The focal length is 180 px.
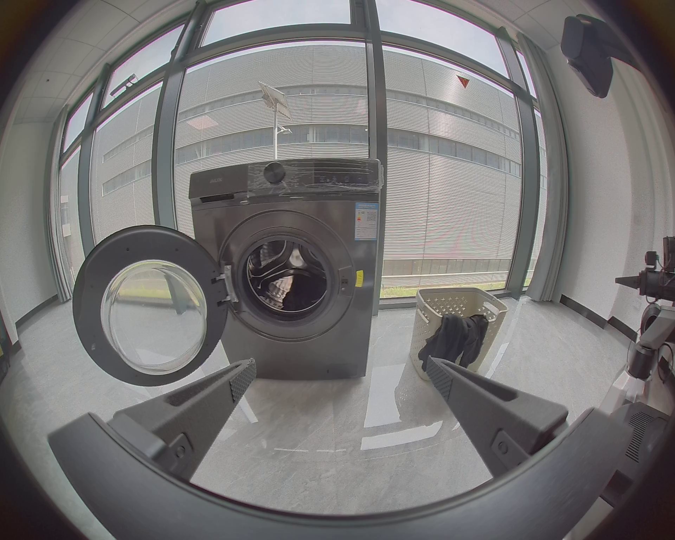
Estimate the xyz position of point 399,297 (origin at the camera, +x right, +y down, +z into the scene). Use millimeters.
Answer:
(487, 226, 1371)

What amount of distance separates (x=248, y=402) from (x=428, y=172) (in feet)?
5.25

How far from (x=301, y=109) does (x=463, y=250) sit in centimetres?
153.6

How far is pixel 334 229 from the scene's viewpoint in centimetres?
52.3

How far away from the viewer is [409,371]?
29.79 inches

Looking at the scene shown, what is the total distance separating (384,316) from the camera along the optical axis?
122.7 cm

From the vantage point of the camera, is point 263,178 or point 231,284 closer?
point 263,178

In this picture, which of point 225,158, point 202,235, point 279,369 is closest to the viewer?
point 202,235

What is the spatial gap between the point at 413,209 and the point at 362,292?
2.796 feet

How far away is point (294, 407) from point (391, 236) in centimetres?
110.8

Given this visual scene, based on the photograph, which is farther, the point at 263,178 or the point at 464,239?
the point at 464,239

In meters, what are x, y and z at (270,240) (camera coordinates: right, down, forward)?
(-0.194, -0.081, 0.519)

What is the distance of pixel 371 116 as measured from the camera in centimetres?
87.7

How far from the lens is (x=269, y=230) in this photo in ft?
1.69

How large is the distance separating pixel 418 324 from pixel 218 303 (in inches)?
30.29

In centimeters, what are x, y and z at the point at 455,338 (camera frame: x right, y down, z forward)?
(40.2, 23.9, 53.7)

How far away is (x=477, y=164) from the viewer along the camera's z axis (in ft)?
3.48

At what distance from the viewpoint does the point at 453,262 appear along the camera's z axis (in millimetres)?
1319

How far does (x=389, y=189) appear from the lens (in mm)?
1094

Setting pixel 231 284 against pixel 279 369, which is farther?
pixel 279 369

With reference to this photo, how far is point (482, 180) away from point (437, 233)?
1.950ft

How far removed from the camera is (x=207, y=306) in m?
0.48

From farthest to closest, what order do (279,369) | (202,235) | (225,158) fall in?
1. (225,158)
2. (279,369)
3. (202,235)
